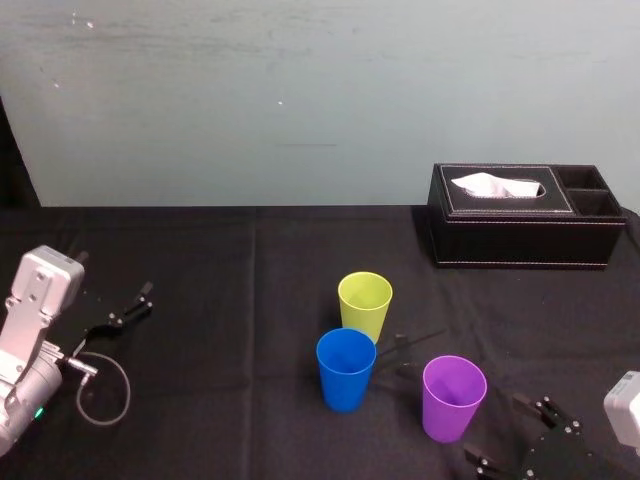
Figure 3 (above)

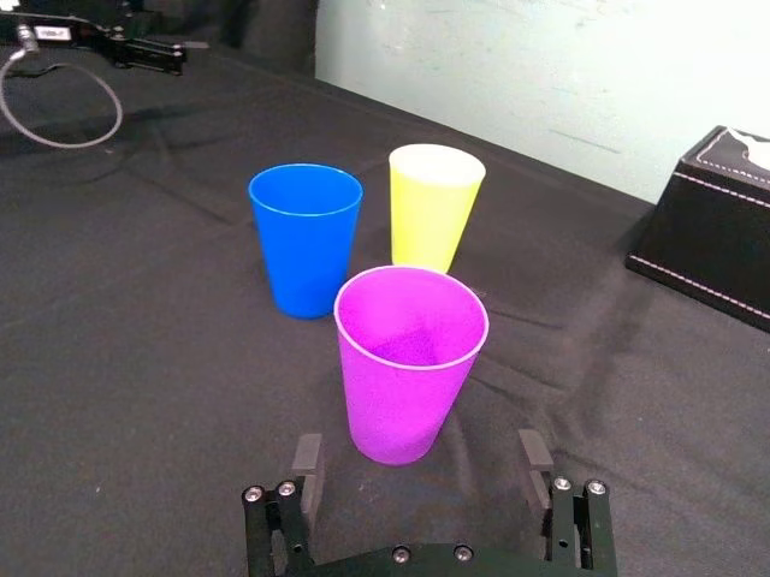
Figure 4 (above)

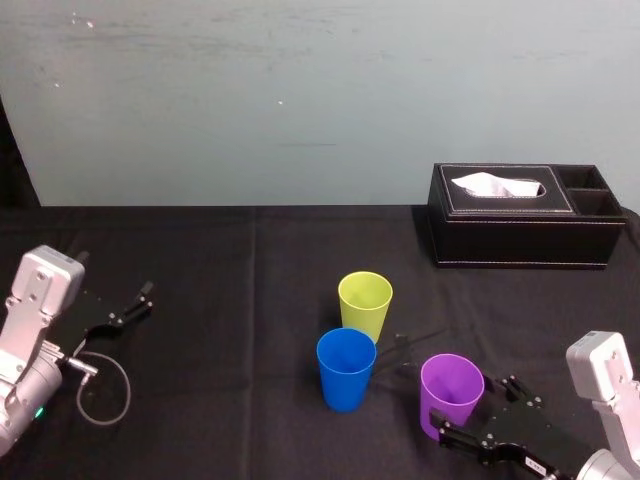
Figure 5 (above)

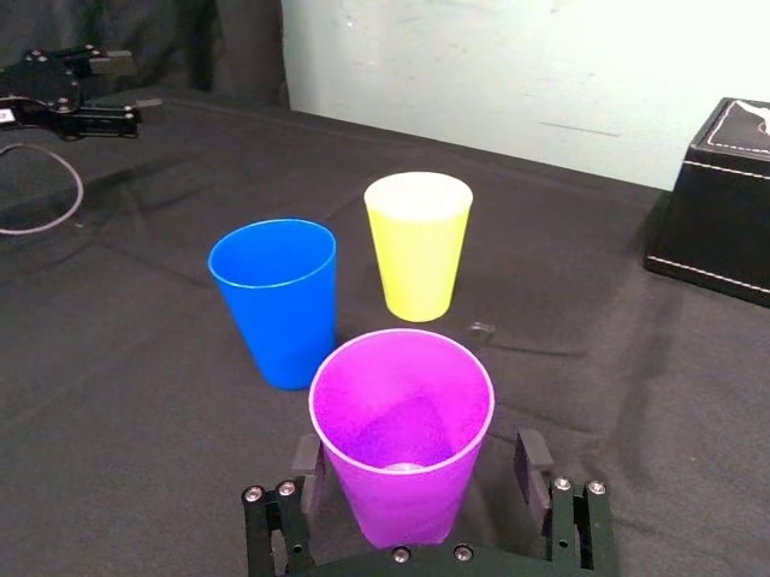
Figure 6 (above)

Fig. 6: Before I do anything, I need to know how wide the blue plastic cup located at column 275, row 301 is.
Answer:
The blue plastic cup located at column 275, row 301: about 2.2 in.
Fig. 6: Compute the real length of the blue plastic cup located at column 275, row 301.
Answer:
I make the blue plastic cup located at column 275, row 301 about 3.7 in.
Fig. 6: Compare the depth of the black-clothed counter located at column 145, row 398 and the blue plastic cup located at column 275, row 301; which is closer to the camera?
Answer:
The blue plastic cup is closer.
